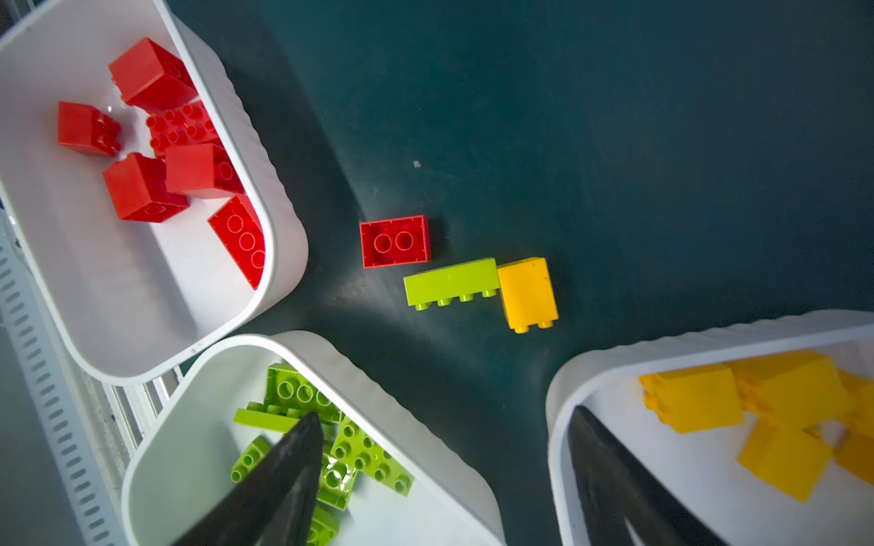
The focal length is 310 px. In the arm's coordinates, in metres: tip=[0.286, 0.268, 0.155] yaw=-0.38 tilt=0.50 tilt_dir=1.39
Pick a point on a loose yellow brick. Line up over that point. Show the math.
Loose yellow brick: pixel (527, 293)
Where the gripper would land: (456, 325)
Offset right in the picture ≈ 0.048 m
Offset up in the picture ≈ 0.027 m
Picture right, in the arm's axes = (cos(yaw), sin(yaw)) = (cos(-0.38), sin(-0.38)) = (0.929, -0.371)
Picture up, in the arm's axes = (-sin(yaw), cos(yaw)) = (0.371, 0.929)
Move = offset right × picture right + offset up × picture up = 0.048 × (0.929, -0.371) + 0.027 × (0.371, 0.929) = (0.055, 0.007) m
New position = tip + move = (0.286, 0.268) + (0.055, 0.007) = (0.341, 0.275) m
Length of the move = √(0.055² + 0.007²) = 0.055 m
Already lined up (within 0.02 m)? 0.055 ≥ 0.02, so no
